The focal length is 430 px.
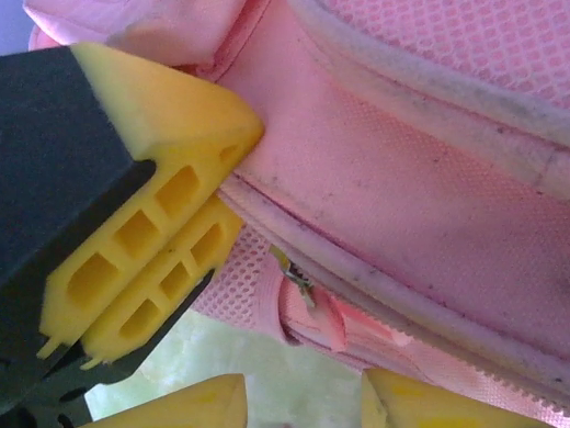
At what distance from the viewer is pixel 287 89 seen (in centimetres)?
10.3

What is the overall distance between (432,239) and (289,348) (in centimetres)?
13.6

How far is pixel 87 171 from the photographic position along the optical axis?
0.069m

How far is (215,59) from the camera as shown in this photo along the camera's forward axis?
118 mm

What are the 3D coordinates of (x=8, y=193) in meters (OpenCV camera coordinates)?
(-0.044, -0.003, 0.068)

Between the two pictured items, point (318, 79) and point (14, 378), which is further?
point (318, 79)

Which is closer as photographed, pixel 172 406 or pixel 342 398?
pixel 172 406

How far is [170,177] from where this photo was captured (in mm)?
80

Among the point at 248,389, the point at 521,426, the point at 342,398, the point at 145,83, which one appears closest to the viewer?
the point at 521,426

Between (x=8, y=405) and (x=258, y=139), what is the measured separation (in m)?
0.070

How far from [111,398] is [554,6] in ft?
0.937

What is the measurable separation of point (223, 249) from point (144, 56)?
0.184ft

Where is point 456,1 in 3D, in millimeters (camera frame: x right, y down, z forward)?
(31, -39, 77)

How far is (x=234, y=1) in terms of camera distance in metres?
0.111

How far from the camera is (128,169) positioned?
0.069m

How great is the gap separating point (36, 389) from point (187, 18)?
0.093 meters

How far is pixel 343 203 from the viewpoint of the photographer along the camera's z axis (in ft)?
0.297

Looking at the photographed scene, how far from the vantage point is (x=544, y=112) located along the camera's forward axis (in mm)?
65

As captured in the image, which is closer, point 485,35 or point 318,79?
point 485,35

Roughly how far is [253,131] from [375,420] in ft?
0.212

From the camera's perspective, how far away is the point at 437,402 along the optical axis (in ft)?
0.238

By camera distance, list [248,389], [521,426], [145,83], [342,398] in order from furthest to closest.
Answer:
[248,389]
[342,398]
[145,83]
[521,426]

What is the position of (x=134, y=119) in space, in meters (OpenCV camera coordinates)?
(-0.026, -0.016, 0.075)
